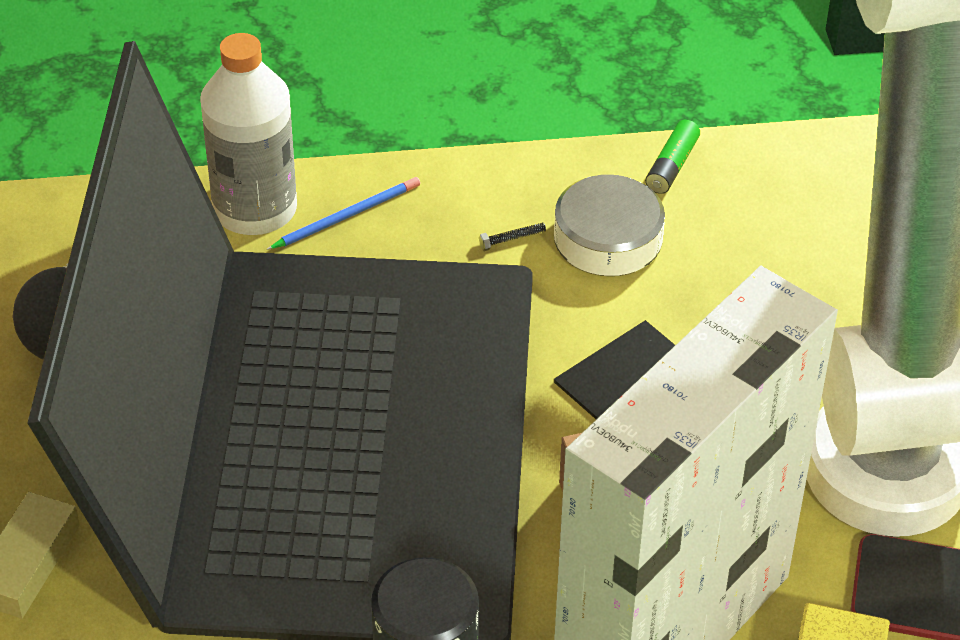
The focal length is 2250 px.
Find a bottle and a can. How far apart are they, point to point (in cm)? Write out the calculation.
Bottle: at (248, 141), depth ~ 168.6 cm
Can: at (609, 225), depth ~ 172.1 cm
Difference across the image ~ 28.0 cm
Depth difference = 172.1 - 168.6 = 3.5 cm
Total distance = sqrt(difference across the image**2 + depth difference**2) = sqrt(28.0**2 + 3.5**2) = 28.2 cm
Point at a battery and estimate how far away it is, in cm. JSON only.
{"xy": [673, 156], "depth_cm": 179.5}
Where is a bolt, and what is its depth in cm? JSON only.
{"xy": [510, 235], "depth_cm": 175.0}
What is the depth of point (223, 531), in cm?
154.8
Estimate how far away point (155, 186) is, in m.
1.584
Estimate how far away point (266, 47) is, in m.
2.903
